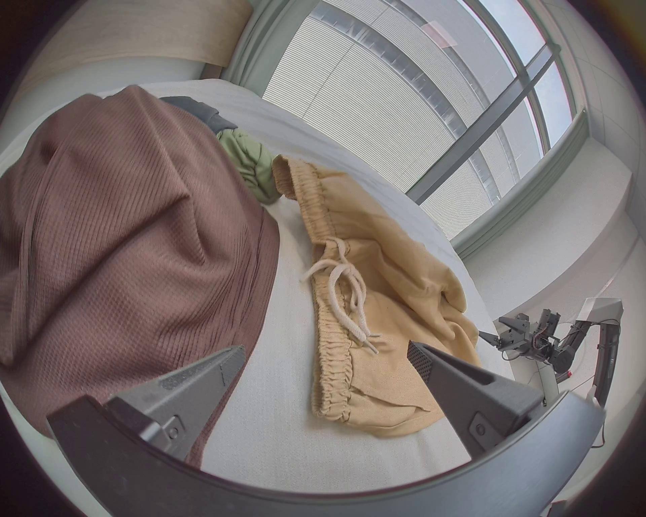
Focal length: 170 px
How far away does the spot at (262, 221) sit from the point where this was shot?
18.0 centimetres
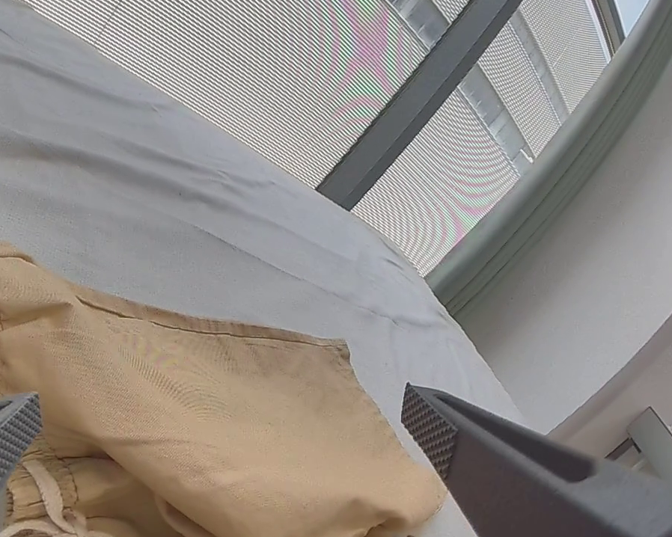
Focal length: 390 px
How far away does the spot at (13, 343) sit from the point where this was shot?
12.5 centimetres
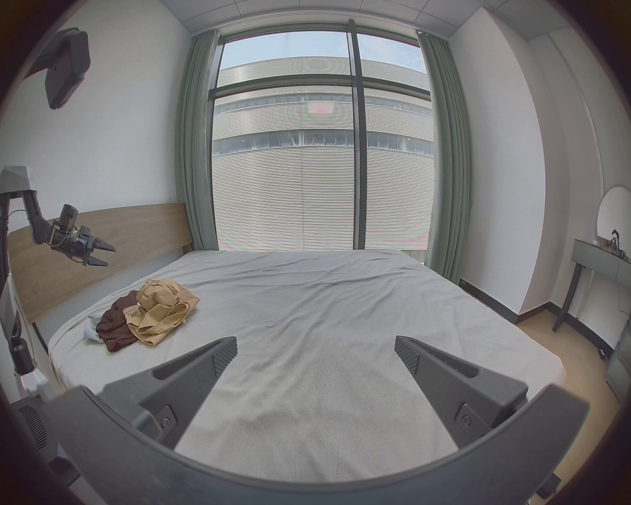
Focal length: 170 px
How far away does the spot at (408, 288) sit from the point where this was shot?
74.9 centimetres
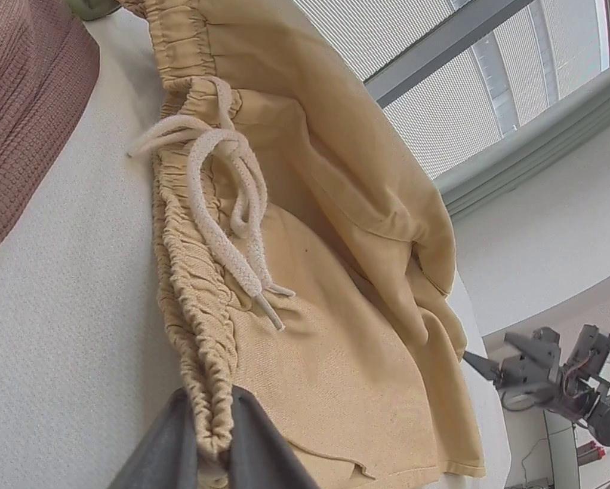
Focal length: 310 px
How far away does the spot at (95, 246) sit from the point where this was shot?
9.0 centimetres
